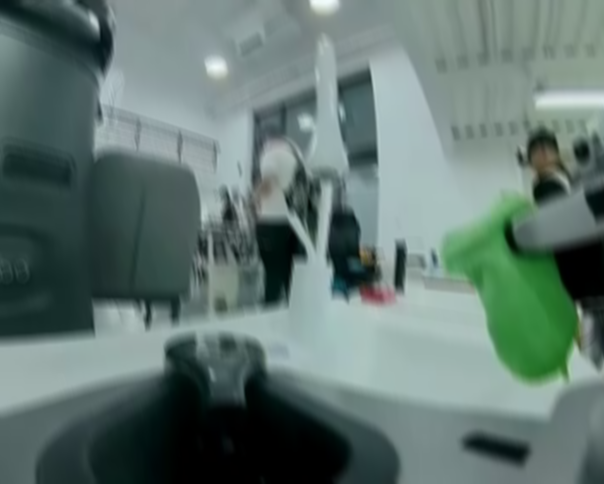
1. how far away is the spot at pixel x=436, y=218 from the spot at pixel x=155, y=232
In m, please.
4.4 m
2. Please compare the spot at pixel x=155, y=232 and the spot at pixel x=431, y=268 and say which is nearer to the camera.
The spot at pixel x=155, y=232
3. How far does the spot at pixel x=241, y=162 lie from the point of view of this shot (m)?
6.1 m
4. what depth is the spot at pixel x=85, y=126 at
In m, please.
0.3 m
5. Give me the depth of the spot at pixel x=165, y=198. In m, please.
0.6 m
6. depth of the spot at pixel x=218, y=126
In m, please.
6.3 m
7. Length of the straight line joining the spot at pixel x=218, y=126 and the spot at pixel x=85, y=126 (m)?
6.9 m
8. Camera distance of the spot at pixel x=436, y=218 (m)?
4.2 m
